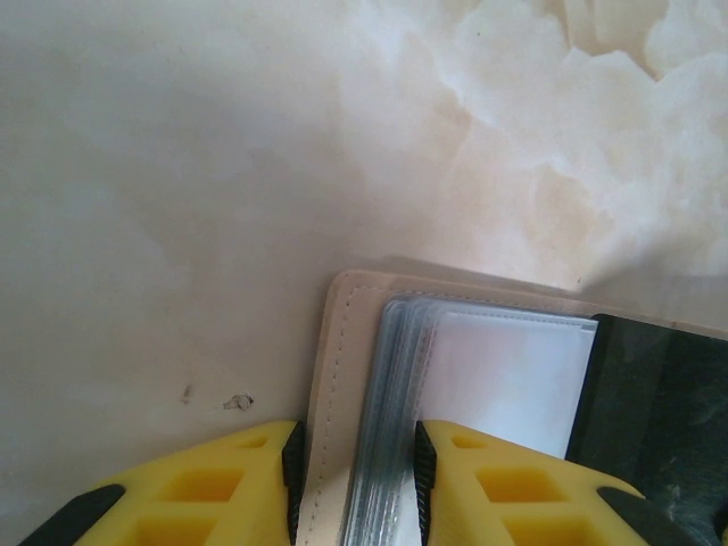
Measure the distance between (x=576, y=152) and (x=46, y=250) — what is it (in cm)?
11.6

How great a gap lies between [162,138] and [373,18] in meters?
0.045

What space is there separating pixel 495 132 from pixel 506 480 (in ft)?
0.236

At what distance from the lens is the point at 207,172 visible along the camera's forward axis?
3.01 inches

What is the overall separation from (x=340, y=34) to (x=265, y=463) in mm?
76

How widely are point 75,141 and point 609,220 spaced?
4.93 inches

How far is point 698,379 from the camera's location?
10.9cm

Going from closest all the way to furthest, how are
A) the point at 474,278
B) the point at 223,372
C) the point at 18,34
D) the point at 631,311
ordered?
the point at 18,34 < the point at 223,372 < the point at 474,278 < the point at 631,311

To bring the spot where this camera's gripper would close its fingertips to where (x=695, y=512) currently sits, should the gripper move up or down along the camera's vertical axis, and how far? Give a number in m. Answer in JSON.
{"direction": "down", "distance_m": 0.021}

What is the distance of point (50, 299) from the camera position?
7.0 cm

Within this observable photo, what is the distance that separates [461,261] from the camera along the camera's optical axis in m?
0.103

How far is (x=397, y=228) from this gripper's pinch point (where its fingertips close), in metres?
0.045

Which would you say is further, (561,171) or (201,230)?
(561,171)

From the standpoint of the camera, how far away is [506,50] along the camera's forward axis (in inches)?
3.85

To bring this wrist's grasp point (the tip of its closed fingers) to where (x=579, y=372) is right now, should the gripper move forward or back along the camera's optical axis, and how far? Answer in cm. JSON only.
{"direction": "forward", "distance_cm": 2.4}

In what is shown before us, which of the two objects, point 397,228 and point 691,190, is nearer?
point 397,228

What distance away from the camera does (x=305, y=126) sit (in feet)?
0.270

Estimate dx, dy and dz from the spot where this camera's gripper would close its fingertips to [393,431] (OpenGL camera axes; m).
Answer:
(0.007, 0.002, 0.000)

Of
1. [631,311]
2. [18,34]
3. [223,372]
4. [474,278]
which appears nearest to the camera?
[18,34]

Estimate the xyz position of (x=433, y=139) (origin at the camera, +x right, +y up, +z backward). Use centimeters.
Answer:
(1.6, 2.9, -9.4)

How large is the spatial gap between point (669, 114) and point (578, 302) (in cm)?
6.0

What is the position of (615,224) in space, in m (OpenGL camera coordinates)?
(0.073, 0.015, -0.124)

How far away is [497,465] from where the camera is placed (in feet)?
0.229

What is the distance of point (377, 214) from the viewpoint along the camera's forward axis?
0.092 meters

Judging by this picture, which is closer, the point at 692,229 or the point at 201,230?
the point at 201,230

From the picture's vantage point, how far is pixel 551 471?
0.067 m

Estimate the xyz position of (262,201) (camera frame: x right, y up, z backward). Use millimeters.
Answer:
(-17, 14, -81)
